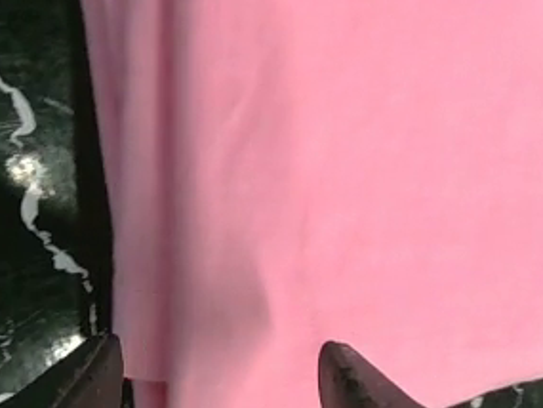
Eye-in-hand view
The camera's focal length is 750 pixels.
Tell me the distance from the camera to pixel (239,81).
From the look of it, pixel (239,81) is 0.163 m from the camera.
Pixel (315,126) and pixel (402,256): distance?
The Euclidean distance from pixel (315,126) to pixel (402,256) measures 0.044 m.
Give me the range from the camera to pixel (46,86).
The camera depth at pixel (46,86) is 0.169 m.
Distance of pixel (402,256) from the lens?
The z-distance from the camera to pixel (402,256) is 0.194 m.
how far away is pixel (315,126) from the camera in this shot
Looking through the camera, pixel (315,126) is about 0.174 m away.
